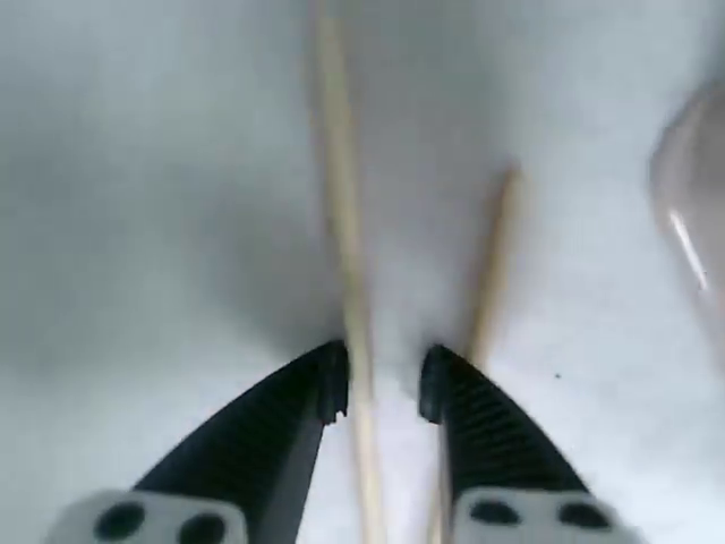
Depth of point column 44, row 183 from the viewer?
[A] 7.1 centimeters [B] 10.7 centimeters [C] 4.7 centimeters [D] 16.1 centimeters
B
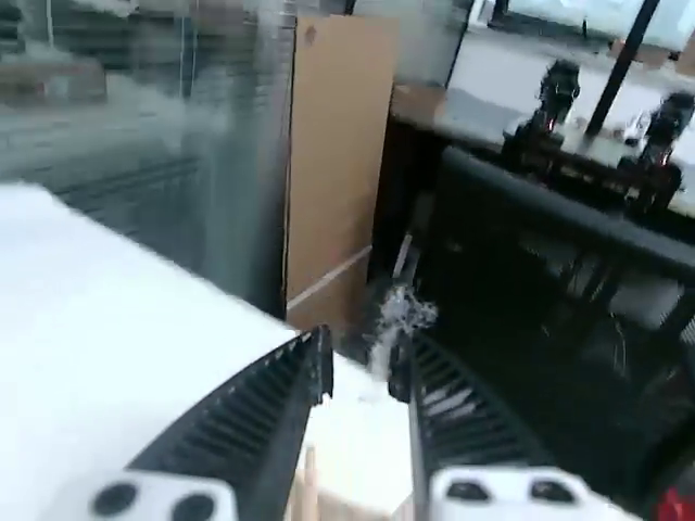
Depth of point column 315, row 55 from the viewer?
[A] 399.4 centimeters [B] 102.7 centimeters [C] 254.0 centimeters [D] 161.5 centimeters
B
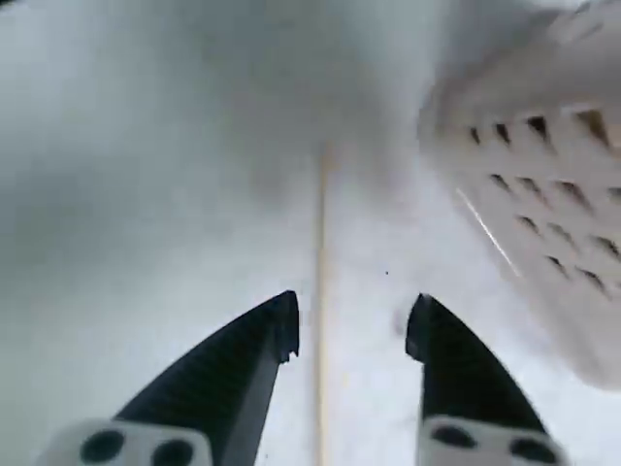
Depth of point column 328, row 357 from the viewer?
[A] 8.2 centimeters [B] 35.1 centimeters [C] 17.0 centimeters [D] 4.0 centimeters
C
